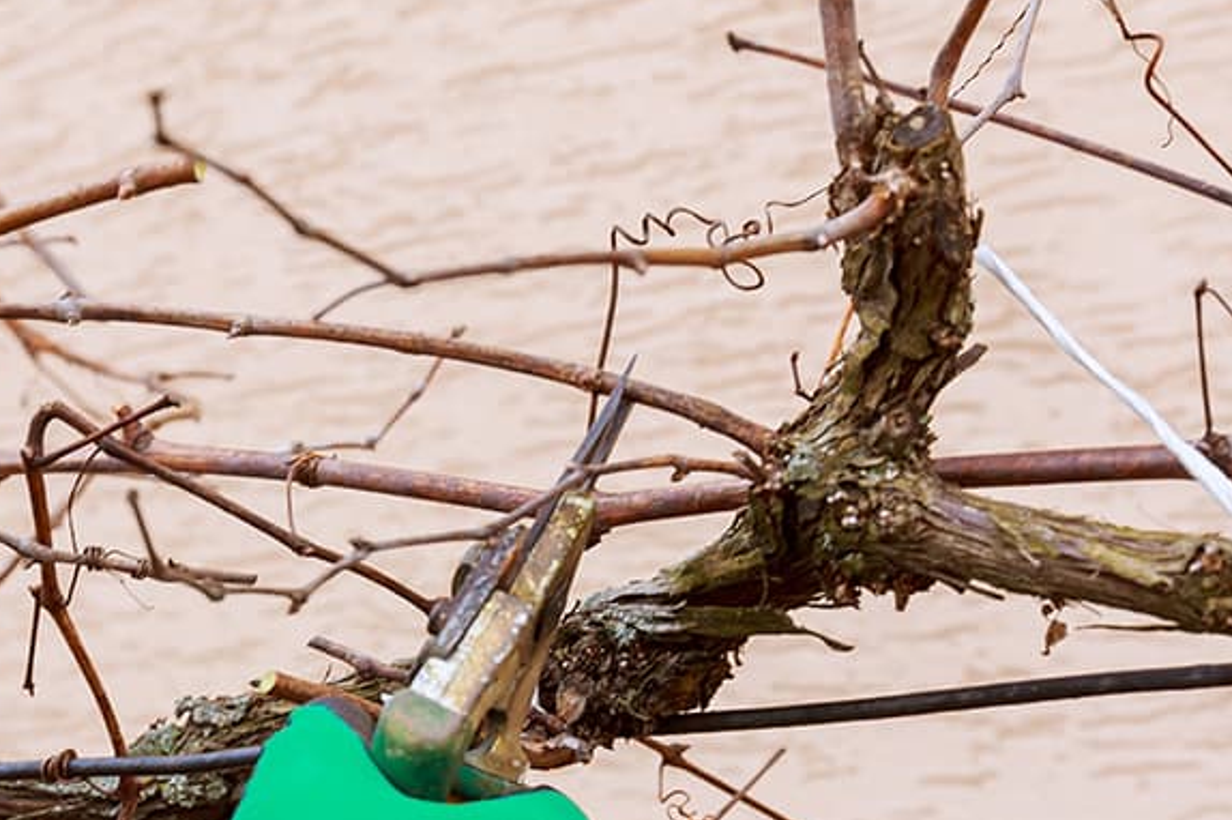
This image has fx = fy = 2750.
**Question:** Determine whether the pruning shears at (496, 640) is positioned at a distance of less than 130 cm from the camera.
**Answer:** Yes

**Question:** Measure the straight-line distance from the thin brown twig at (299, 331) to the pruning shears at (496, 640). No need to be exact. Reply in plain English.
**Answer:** The pruning shears at (496, 640) lies at a distance from the thin brown twig at (299, 331) of about 11 cm.

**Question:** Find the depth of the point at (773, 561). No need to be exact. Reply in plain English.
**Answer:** Measured from the camera, the point at (773, 561) is 72 cm away.

